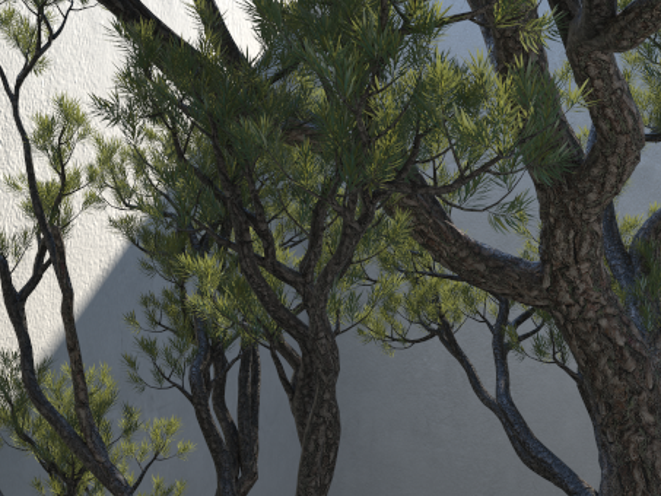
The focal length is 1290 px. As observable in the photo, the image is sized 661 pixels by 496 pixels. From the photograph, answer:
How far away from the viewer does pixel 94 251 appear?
377 cm

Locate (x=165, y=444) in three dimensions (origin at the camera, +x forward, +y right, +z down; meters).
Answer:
(2.88, -0.37, 0.44)

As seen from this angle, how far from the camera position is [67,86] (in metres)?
3.68

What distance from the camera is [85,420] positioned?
7.40 feet

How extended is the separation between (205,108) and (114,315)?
2.44 meters

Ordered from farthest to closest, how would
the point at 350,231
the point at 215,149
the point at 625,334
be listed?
the point at 625,334, the point at 215,149, the point at 350,231

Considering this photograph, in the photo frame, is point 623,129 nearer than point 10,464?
Yes

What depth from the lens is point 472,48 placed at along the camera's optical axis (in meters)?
5.14

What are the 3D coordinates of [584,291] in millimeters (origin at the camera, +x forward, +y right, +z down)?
(1979, 388, 67)

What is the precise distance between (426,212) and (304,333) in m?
0.41

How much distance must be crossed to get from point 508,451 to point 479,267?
9.96ft

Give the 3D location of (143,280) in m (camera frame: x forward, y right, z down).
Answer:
(4.03, -0.58, 0.10)

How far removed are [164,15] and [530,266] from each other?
8.13 feet

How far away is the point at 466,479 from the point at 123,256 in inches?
70.8

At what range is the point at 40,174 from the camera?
3530mm

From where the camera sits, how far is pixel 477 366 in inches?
197

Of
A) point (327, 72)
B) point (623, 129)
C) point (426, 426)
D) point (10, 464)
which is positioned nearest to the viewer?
point (327, 72)

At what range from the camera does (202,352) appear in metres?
2.50

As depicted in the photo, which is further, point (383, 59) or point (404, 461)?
point (404, 461)

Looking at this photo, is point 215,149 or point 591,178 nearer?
point 215,149

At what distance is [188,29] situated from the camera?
438 centimetres

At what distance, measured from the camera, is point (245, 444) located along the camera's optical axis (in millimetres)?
2514

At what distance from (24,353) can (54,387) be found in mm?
371
